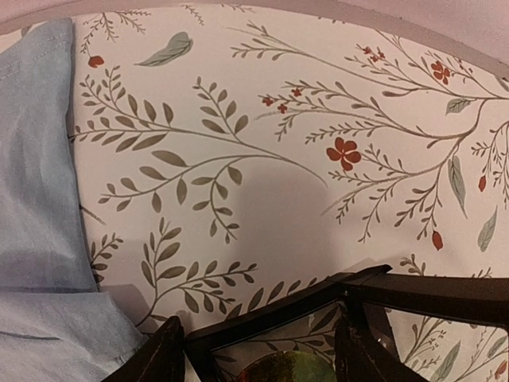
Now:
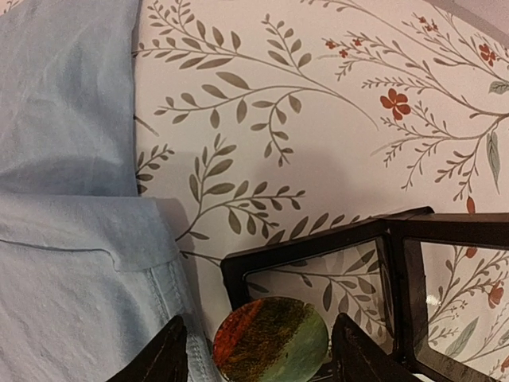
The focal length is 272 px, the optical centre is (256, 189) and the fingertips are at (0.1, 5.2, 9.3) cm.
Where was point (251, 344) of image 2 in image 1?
out of view
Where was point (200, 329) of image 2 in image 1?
out of view
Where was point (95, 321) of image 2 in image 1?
out of view
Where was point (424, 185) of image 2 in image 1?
[383, 232]
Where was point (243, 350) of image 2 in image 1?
out of view
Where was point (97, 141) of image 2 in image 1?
[49, 235]
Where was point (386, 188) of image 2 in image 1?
[341, 245]
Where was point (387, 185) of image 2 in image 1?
[343, 241]
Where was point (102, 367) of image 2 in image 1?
out of view
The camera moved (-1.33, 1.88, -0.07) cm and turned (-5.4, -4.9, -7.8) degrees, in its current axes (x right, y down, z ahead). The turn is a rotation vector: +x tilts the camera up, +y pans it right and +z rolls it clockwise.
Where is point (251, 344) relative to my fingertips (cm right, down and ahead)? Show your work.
In image 1: out of view, so can't triangulate
Estimated depth: about 8.6 cm
Right of the camera: about -0.2 cm
Down from the camera: about 5.5 cm
Offset = (right, down, depth) - fingertips = (-0.2, 5.5, 8.6) - (0.1, 5.2, 9.3) = (-0.3, 0.3, -0.7) cm
Is that point where the fingertips would close? yes
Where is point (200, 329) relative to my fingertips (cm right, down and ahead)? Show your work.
In image 1: out of view, so can't triangulate
Estimated depth: about 9.8 cm
Right of the camera: about -2.3 cm
Down from the camera: about 5.6 cm
Offset = (right, down, depth) - fingertips = (-2.3, 5.6, 9.8) - (0.1, 5.2, 9.3) = (-2.4, 0.4, 0.5) cm
Is that point where the fingertips would close? maybe
